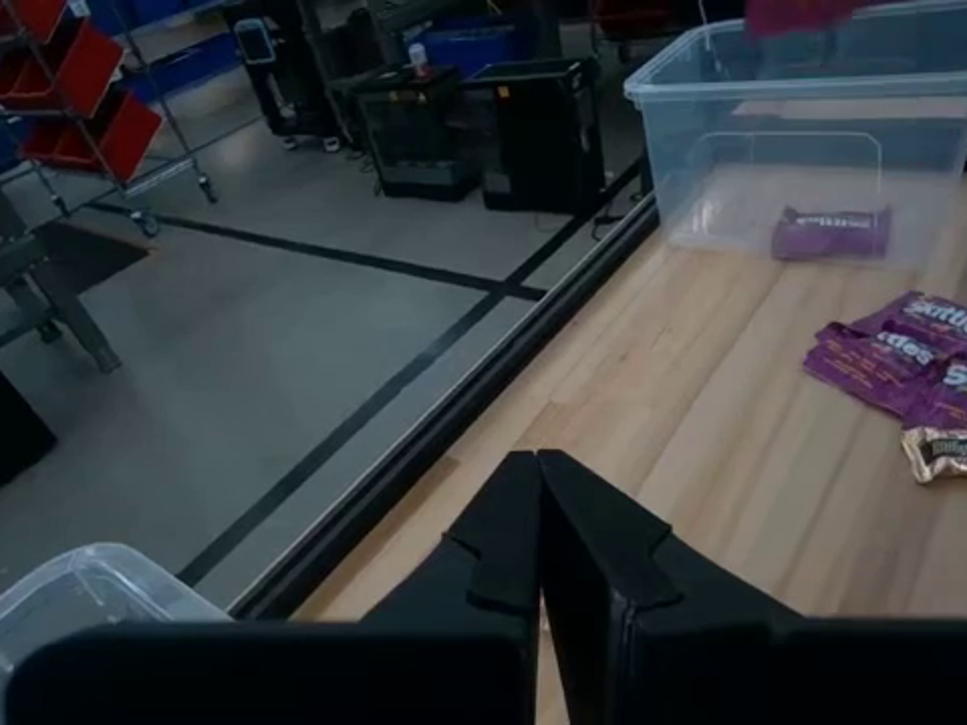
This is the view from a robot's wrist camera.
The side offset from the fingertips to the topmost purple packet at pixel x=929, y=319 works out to twenty-nine centimetres to the right.
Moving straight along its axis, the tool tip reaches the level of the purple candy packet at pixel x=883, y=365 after twenty-nine centimetres.
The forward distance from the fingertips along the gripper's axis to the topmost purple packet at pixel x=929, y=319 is thirty-one centimetres.
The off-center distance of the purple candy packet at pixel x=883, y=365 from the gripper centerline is twenty-five centimetres to the right.
